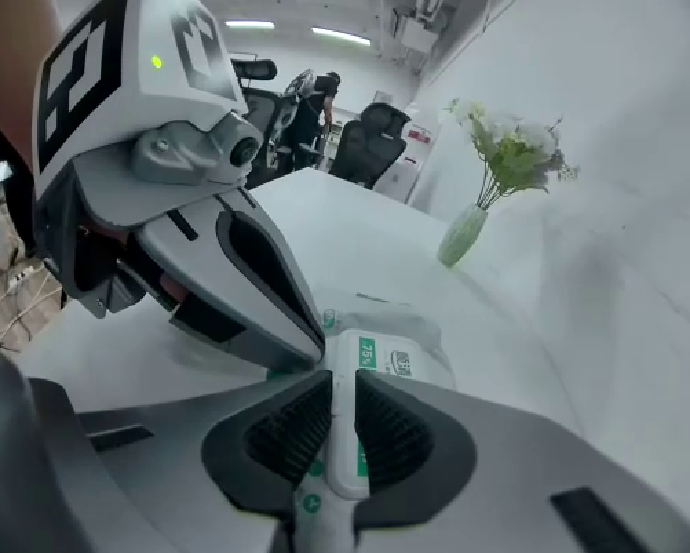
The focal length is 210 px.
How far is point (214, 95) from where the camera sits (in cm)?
7.7

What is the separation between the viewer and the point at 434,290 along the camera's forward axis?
1.062 ft

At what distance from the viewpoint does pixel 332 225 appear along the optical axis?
380mm

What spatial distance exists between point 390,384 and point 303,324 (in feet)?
0.218

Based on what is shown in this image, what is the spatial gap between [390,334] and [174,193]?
0.159 meters

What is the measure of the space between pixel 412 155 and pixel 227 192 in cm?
202.2

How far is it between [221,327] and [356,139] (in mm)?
1512

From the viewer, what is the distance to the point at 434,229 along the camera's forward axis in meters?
0.601

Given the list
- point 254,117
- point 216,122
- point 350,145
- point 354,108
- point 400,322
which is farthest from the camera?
point 354,108

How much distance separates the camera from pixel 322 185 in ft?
1.868

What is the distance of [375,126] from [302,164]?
28.51 inches

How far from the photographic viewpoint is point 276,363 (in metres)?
0.116

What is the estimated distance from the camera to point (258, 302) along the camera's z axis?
105 mm

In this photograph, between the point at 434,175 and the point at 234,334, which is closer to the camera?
the point at 234,334

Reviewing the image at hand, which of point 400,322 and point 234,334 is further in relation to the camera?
point 400,322

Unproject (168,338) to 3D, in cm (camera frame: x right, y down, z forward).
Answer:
(-13.6, 4.9, 12.9)

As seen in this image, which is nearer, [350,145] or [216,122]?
[216,122]

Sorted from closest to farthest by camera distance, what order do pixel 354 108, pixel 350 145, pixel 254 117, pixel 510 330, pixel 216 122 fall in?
pixel 216 122 → pixel 510 330 → pixel 254 117 → pixel 350 145 → pixel 354 108

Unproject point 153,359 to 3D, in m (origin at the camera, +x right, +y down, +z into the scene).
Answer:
(-0.138, 0.062, 0.113)

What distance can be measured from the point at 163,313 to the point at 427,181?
5.931ft

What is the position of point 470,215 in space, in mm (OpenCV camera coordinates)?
(238, -113, 352)

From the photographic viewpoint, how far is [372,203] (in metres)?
0.586

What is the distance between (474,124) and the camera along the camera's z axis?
0.238m
